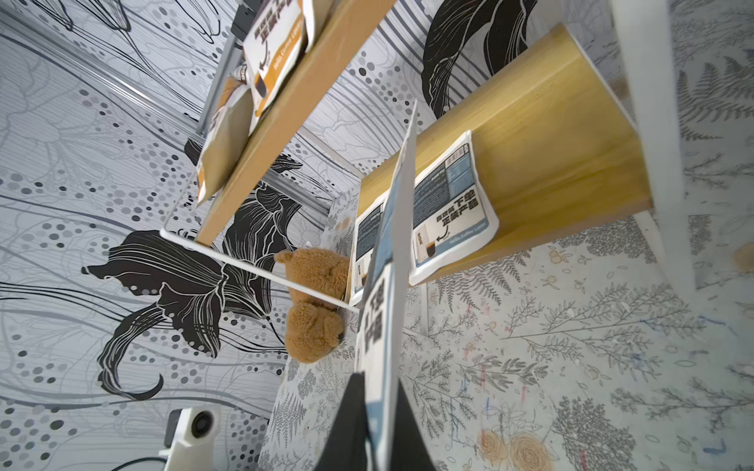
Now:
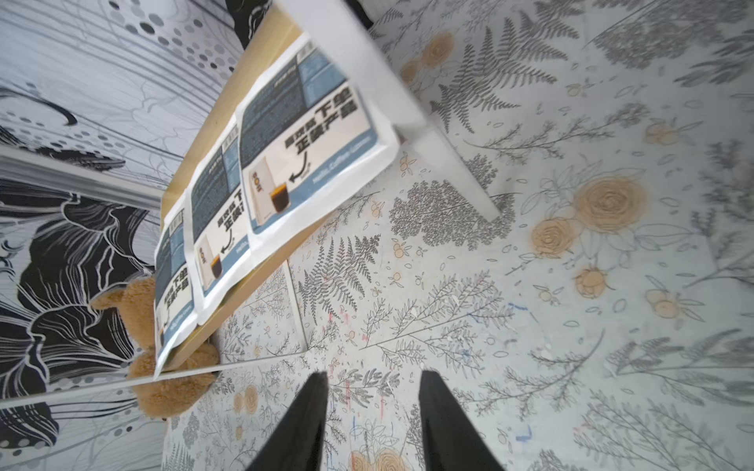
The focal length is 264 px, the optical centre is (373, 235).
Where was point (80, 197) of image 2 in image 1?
[266, 186]
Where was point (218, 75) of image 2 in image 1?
[395, 107]
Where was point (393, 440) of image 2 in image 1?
[534, 427]
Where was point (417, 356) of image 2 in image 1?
[572, 352]
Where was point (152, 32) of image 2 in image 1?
[364, 74]
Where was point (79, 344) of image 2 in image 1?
[244, 290]
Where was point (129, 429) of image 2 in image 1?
[255, 369]
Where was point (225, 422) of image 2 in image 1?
[343, 383]
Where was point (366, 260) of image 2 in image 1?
[516, 263]
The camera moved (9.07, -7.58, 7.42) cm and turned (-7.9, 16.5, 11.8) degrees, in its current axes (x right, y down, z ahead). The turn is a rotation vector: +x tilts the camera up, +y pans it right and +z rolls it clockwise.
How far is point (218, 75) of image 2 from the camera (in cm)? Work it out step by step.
Same point in image 1: (395, 107)
Lens distortion: small, but non-square pixels can throw off triangulation
Depth ≈ 45.4 cm
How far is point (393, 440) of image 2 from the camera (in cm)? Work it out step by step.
Same point in image 1: (534, 427)
Lens distortion: small, but non-square pixels can throw off triangulation
Depth ≈ 26.2 cm
